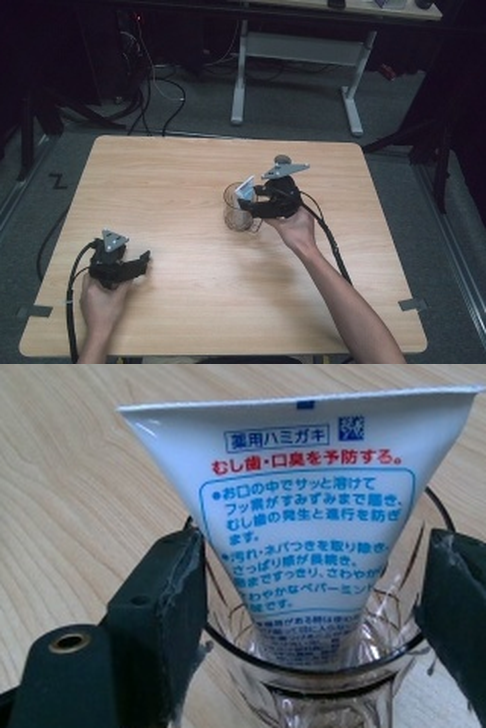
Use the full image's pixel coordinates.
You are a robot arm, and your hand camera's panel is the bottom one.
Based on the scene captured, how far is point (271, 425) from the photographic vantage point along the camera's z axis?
0.218 feet

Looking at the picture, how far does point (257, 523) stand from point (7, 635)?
0.691 ft

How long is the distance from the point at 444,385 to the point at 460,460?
0.080 meters

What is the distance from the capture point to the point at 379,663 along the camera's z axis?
8.4 centimetres

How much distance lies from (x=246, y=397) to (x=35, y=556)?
0.179 meters

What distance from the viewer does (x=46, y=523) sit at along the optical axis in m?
0.280

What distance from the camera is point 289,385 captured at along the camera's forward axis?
1.073 feet

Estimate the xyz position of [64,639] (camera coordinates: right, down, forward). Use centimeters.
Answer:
(-2.8, 1.5, 7.3)

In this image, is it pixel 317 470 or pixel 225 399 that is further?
pixel 225 399

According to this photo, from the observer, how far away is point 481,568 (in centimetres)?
8.0

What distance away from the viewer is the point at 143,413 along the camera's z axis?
0.067 metres

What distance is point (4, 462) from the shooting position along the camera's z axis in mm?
319

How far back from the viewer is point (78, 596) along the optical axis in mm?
245

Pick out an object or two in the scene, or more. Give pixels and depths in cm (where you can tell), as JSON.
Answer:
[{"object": "clear glass mug", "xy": [328, 710]}, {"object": "white toothpaste tube", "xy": [303, 507], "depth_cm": 7.3}]

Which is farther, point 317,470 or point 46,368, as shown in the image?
point 46,368

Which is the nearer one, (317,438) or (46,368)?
(317,438)

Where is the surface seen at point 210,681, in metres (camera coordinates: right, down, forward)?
(-0.015, 0.063, 0.206)

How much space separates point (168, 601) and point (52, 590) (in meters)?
0.195
